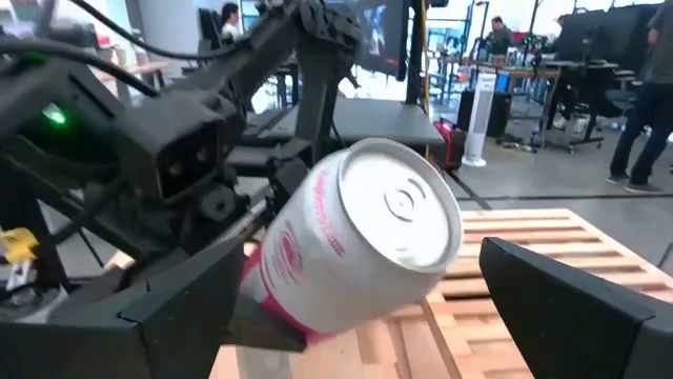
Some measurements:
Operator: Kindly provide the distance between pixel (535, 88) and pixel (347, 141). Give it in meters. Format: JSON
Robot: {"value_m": 4.129}
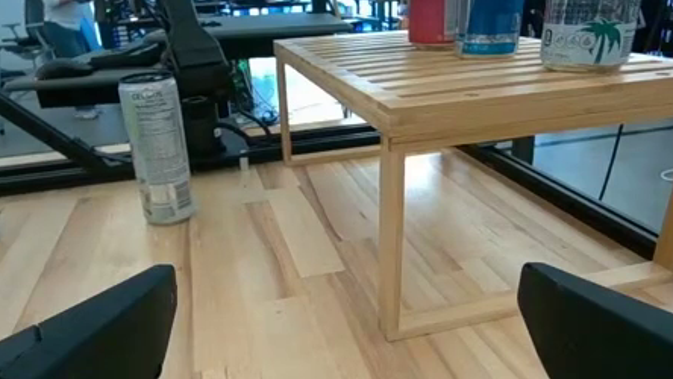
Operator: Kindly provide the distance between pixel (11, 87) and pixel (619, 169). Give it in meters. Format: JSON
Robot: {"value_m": 2.935}
